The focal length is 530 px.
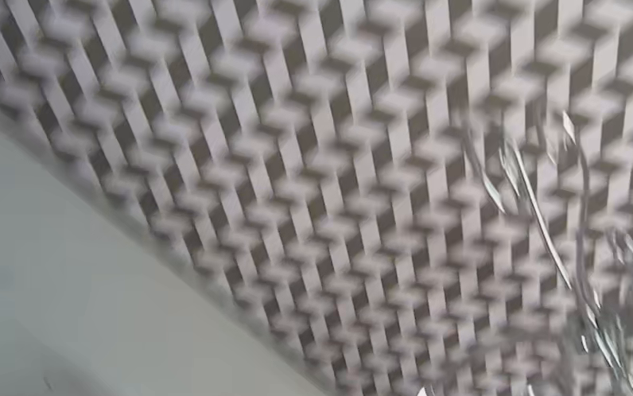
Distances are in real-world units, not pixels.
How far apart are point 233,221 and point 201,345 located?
11.7cm

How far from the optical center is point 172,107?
0.483 m

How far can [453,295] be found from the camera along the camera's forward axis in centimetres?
52.2

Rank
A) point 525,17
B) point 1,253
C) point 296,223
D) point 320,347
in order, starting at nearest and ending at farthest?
point 525,17, point 1,253, point 296,223, point 320,347

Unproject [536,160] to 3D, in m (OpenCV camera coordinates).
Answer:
(0.189, -0.029, 0.437)

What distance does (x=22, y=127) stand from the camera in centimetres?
51.9

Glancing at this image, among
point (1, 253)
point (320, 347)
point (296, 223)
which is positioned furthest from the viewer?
point (320, 347)

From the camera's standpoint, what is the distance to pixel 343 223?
1.663 feet

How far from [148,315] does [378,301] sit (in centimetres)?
22.3

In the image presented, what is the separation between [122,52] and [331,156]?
0.190m

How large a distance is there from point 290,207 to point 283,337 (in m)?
0.156

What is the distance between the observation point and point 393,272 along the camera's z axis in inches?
20.66

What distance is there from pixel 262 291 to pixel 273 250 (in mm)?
53

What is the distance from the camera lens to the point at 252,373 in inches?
21.67

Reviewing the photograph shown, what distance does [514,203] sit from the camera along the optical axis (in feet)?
1.512

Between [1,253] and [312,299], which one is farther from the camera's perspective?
[312,299]

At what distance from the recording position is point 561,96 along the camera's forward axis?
16.04 inches

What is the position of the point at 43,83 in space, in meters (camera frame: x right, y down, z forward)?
(-0.231, -0.090, 0.496)

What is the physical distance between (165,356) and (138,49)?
0.249 m

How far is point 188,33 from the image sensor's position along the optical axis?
45.0 cm

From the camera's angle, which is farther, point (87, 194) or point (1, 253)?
point (87, 194)

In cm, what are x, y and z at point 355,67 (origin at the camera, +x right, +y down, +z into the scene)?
(3.5, -9.6, 43.4)

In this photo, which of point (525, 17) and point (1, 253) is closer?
point (525, 17)
